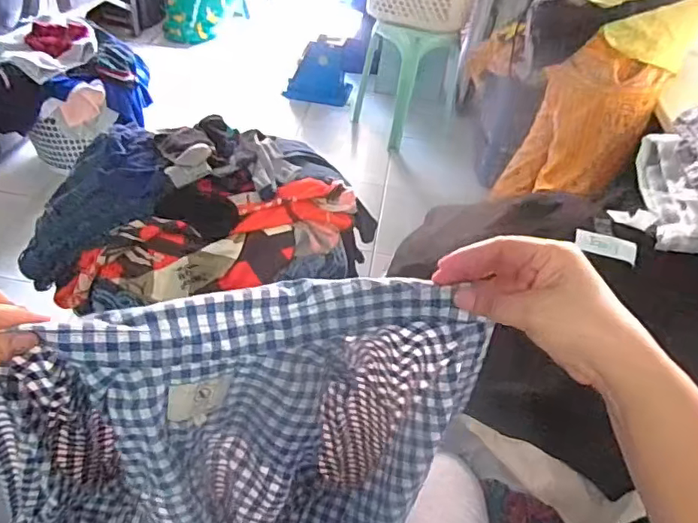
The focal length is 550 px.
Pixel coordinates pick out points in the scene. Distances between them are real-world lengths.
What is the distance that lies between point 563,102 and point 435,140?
1.017 metres

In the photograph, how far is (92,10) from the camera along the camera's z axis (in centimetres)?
249.9

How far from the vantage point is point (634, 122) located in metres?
1.149

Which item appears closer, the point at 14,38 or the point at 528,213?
the point at 528,213

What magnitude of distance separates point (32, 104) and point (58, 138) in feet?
0.392

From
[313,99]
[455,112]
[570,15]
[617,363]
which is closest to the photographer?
[617,363]

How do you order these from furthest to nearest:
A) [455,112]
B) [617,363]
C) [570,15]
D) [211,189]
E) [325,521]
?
[455,112]
[570,15]
[211,189]
[325,521]
[617,363]

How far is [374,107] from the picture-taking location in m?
2.684

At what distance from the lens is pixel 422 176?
88.56 inches

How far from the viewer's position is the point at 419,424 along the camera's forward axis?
464 millimetres

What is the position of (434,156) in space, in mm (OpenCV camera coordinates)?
(330, -409, 2254)

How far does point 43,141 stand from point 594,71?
5.229 ft

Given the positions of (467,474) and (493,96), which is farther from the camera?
(493,96)

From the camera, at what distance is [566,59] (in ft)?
3.967

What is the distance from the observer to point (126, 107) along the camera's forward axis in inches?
70.29

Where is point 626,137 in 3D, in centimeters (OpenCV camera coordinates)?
(54.5, -24.1, 116.5)

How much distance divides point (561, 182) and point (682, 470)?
1058mm

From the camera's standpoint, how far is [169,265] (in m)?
1.017

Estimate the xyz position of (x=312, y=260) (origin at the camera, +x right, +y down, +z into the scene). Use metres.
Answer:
(-0.079, 0.001, 1.111)

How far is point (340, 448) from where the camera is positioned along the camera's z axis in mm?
616

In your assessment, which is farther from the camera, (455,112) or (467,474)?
(455,112)

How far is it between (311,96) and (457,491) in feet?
7.087

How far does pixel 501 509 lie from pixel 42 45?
1828 mm
